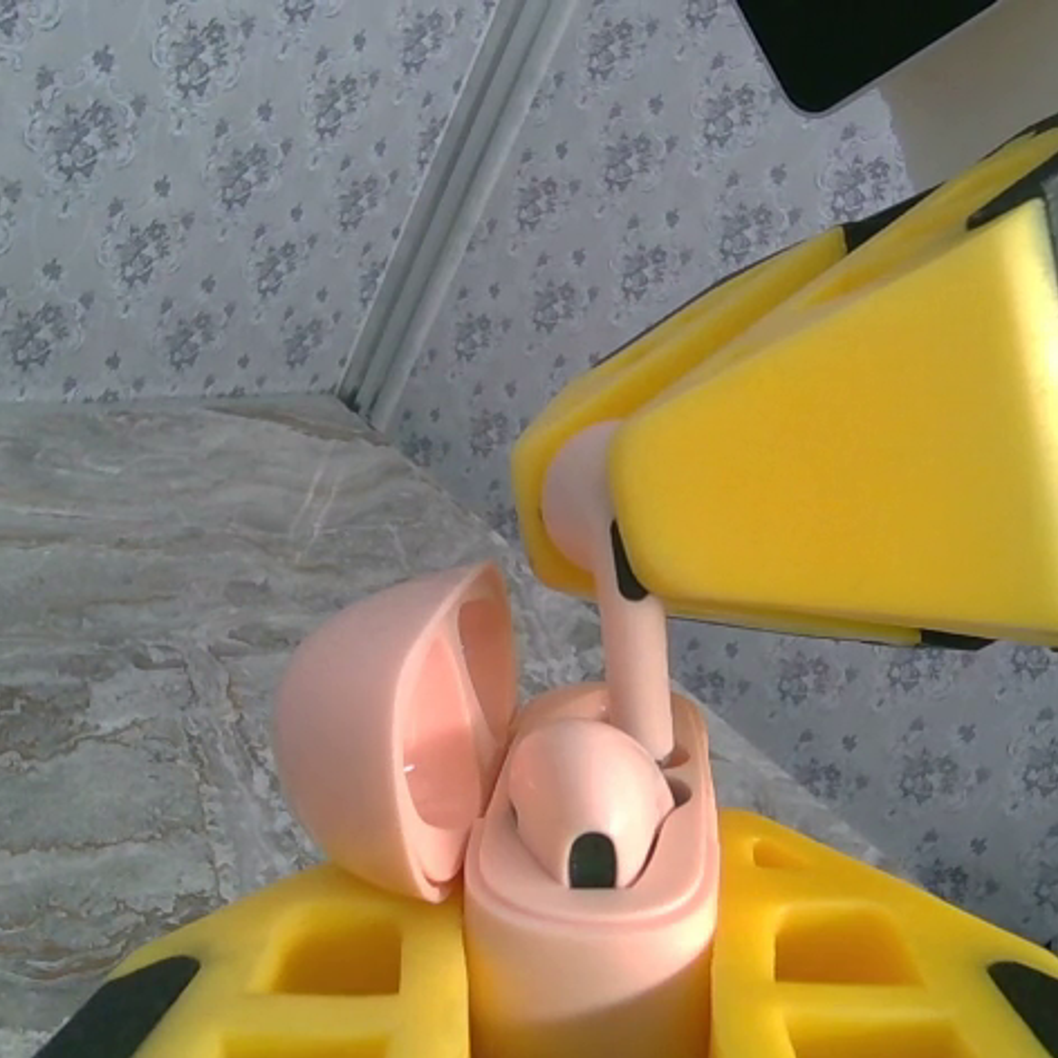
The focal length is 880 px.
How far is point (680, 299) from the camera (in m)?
0.697
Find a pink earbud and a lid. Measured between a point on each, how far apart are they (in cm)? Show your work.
Pink earbud: pixel (592, 796), depth ≈ 6.6 cm
Lid: pixel (397, 695), depth ≈ 6.4 cm
Offset across the image ≈ 1.6 cm
Depth offset = 6.6 - 6.4 = 0.2 cm
Distance = √(offset across the image² + depth offset²) = √(1.6² + 0.2²) = 1.6 cm
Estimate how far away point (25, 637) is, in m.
0.406
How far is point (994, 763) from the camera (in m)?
0.636
